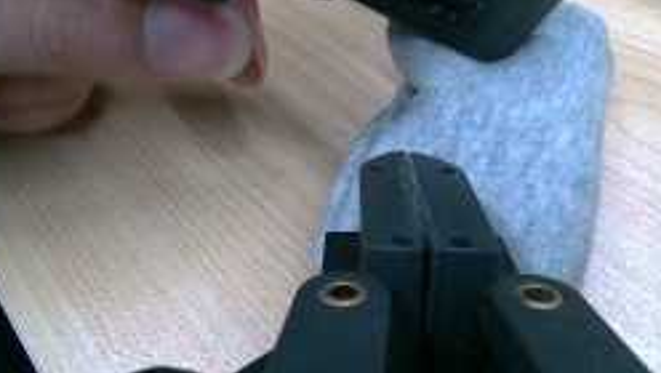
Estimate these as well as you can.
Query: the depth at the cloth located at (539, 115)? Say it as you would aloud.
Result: four inches
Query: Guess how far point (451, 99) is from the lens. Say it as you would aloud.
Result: four inches
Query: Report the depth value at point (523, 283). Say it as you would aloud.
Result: three inches
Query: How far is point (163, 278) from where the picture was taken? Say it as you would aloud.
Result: five inches
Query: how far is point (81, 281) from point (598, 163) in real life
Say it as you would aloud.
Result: five inches
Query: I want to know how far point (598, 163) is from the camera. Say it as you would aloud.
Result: four inches
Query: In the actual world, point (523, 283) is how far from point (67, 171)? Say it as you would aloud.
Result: five inches
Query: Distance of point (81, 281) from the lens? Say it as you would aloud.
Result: six inches
